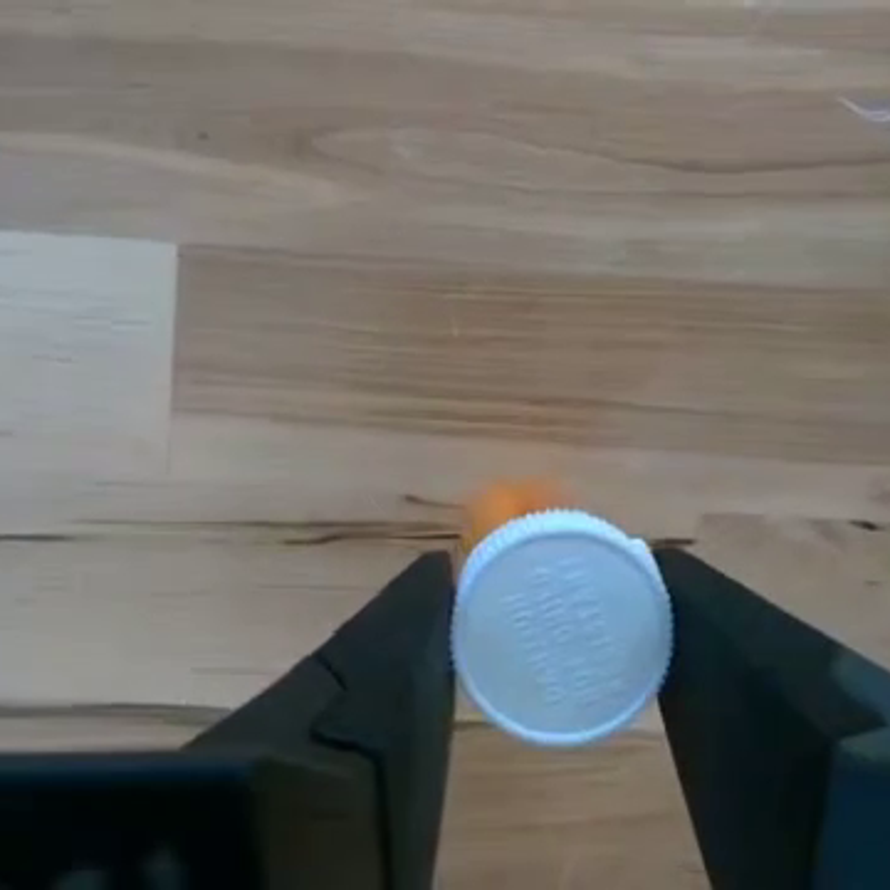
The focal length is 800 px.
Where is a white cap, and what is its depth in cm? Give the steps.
Position in the image: (562, 604)
Edge pixels: (561, 510), (561, 745)
Size in pixels = 745 - 510 = 235 px
True size ≈ 2.7 cm
Distance from the camera = focal length · true size / size in pixels = 800 · 2.7 / 235 = 9.2 cm
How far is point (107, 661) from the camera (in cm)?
15.4
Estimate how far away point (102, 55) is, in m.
0.145
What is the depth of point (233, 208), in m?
0.148
